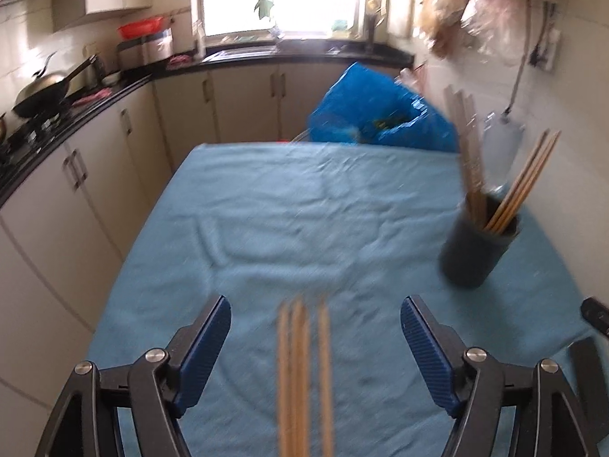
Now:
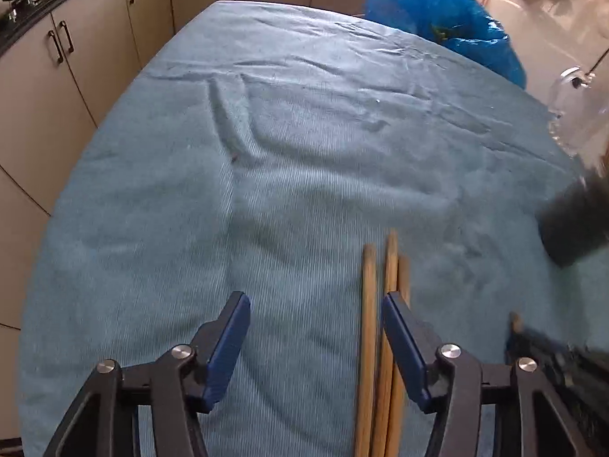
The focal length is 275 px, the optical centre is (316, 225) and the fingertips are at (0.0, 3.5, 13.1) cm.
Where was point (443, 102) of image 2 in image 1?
[351, 199]
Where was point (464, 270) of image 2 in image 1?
[354, 309]
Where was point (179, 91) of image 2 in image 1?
[175, 227]
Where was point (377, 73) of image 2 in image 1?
[301, 192]
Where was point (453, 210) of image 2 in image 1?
[348, 273]
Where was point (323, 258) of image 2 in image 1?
[257, 311]
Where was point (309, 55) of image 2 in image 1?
[257, 188]
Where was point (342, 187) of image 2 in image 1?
[270, 272]
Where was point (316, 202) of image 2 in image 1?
[254, 282]
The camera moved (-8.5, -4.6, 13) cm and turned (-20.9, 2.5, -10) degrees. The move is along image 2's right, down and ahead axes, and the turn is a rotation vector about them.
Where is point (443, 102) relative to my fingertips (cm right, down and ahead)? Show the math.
Same point in image 1: (351, 199)
Lens distortion: too large to triangulate
Estimated depth ≈ 26.6 cm
Right of the camera ≈ 14.4 cm
Down from the camera ≈ -14.0 cm
Offset = (right, down, depth) - fingertips = (14.4, -14.0, 26.6) - (0.0, 3.5, 13.1) = (14.4, -17.5, 13.5) cm
Would closing now pinch that exact spot? no
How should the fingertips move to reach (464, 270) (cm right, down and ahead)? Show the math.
Same point in image 1: (354, 309)
Lens distortion: too large to triangulate
Estimated depth ≈ 17.8 cm
Right of the camera ≈ 10.8 cm
Down from the camera ≈ 3.2 cm
Offset = (right, down, depth) - fingertips = (10.8, 3.2, 17.8) - (0.0, 3.5, 13.1) = (10.8, -0.3, 4.7) cm
Would closing now pinch that exact spot? no
